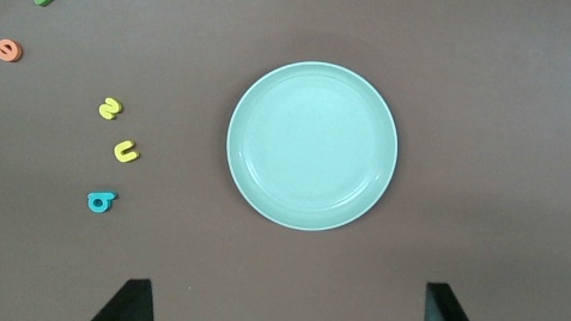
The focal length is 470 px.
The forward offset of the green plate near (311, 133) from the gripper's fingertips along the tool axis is 0.397m.
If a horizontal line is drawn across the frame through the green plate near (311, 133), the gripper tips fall below it.
